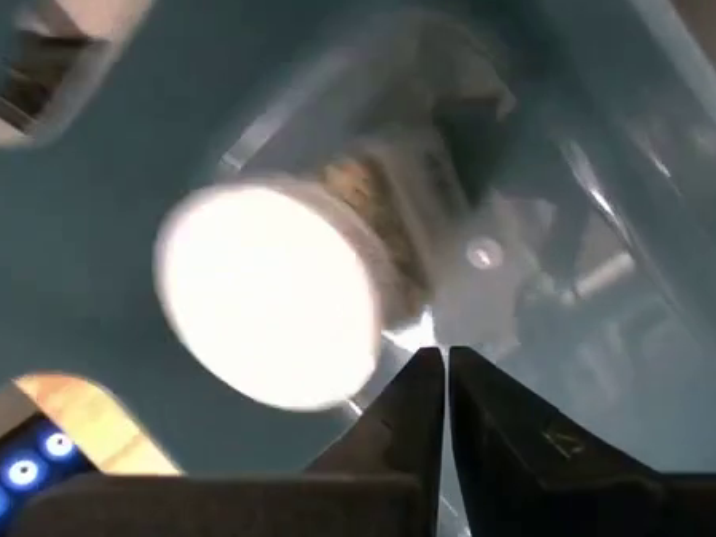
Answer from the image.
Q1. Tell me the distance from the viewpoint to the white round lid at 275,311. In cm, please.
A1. Roughly 10.1cm.

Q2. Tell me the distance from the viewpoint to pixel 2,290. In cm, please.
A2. Roughly 15.1cm.

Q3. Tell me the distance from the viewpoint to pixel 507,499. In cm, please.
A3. Roughly 6.5cm.

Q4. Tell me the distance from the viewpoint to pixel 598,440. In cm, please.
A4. Roughly 6.3cm.

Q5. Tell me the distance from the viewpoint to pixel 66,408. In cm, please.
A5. Roughly 32.8cm.

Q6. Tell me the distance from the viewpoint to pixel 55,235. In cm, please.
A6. Roughly 16.2cm.

